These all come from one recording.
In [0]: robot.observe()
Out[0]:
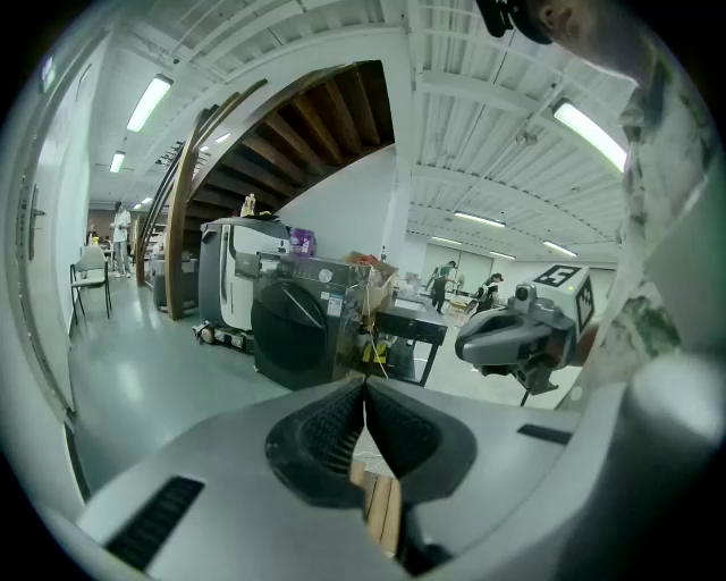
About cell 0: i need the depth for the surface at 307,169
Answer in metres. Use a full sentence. The camera is separated from the surface at 307,169 by 1.94 m.
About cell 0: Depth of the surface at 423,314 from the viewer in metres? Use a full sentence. The surface at 423,314 lies at roughly 1.37 m from the camera.
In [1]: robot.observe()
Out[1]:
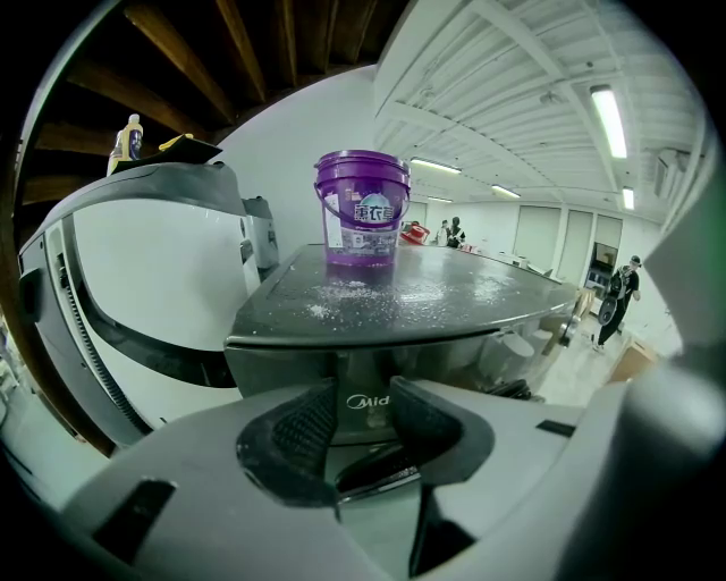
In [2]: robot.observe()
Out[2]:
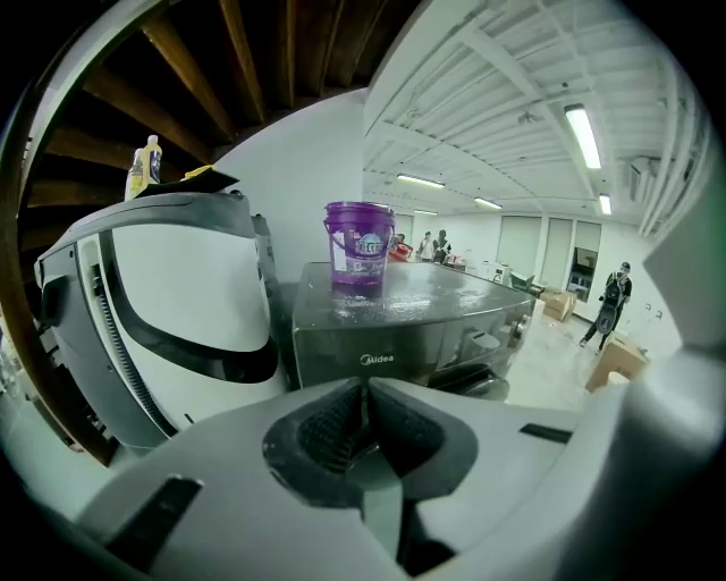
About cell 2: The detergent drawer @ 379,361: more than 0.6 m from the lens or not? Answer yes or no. No.
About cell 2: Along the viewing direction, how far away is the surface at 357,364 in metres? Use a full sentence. The depth of the surface at 357,364 is 0.22 m.
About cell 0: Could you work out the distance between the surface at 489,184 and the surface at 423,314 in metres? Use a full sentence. Measured in 3D, the distance from the surface at 489,184 to the surface at 423,314 is 2.82 m.
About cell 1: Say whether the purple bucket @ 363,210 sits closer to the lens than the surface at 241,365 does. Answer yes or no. No.
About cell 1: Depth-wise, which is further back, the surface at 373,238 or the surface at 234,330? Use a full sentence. Between the surface at 373,238 and the surface at 234,330, the more distant from the lens is the surface at 373,238.
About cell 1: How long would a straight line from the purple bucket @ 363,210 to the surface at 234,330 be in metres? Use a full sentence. The estimated distance from the surface at 234,330 to the purple bucket @ 363,210 is 0.23 m.
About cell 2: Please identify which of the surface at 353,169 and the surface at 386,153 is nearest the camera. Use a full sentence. The nearer to the camera, of the surface at 353,169 and the surface at 386,153, is the surface at 353,169.
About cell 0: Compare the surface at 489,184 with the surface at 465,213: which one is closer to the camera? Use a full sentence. Looking at the surface at 489,184 and the surface at 465,213, the camera sits closer to the surface at 489,184.
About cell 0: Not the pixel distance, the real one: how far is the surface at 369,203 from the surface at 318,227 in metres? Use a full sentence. The actual distance between the surface at 369,203 and the surface at 318,227 is close to 0.78 m.
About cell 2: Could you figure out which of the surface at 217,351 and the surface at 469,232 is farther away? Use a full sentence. Of the pair the surface at 217,351 and the surface at 469,232, the one farther out is the surface at 469,232.
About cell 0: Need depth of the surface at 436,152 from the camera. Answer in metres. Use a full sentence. The distance between the lens and the surface at 436,152 is 1.98 m.
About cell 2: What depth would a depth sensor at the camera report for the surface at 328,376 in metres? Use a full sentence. The scene depth at the surface at 328,376 is 0.22 m.
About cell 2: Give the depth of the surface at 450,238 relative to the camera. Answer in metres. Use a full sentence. Looking through the camera, the surface at 450,238 is about 5.56 m away.
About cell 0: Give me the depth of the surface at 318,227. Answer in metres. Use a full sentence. The range from the camera to the surface at 318,227 is 2.28 m.
